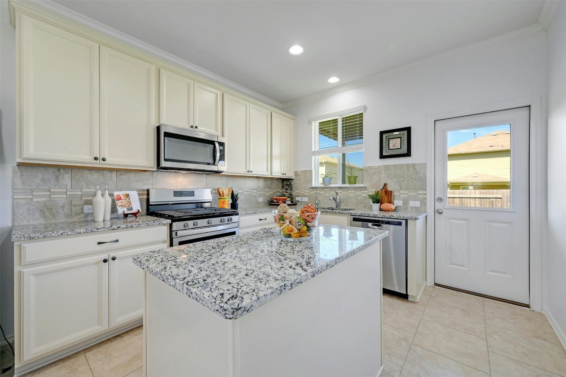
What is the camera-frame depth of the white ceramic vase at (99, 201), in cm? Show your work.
Edge pixels: (98, 186), (98, 222)
Physical size parallel to the image plane ≈ 30.6 cm
Size in pixels = 222 - 186 = 36 px
Focal length ≈ 240 px
Depth = focal length · physical size / size in pixels = 240 · 30.6 / 36 = 204.0 cm
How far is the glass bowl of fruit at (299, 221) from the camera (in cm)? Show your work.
Edge pixels: (272, 213), (319, 213)
Physical size parallel to the image plane ≈ 23.9 cm
Size in pixels = 319 - 272 = 47 px
Depth = focal length · physical size / size in pixels = 240 · 23.9 / 47 = 122.0 cm
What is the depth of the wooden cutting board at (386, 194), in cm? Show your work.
Edge pixels: (385, 182), (385, 203)
Physical size parallel to the image plane ≈ 27.2 cm
Size in pixels = 203 - 182 = 21 px
Depth = focal length · physical size / size in pixels = 240 · 27.2 / 21 = 310.9 cm
